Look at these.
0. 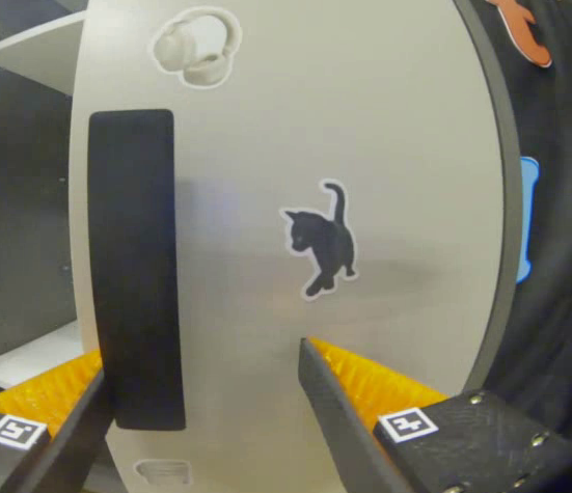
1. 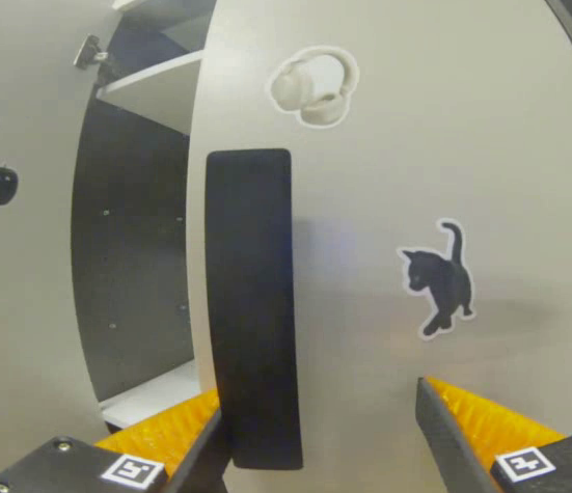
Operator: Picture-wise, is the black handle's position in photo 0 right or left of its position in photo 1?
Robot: Left.
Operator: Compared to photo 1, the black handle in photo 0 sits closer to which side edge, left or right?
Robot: Left.
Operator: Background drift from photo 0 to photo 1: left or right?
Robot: Right.
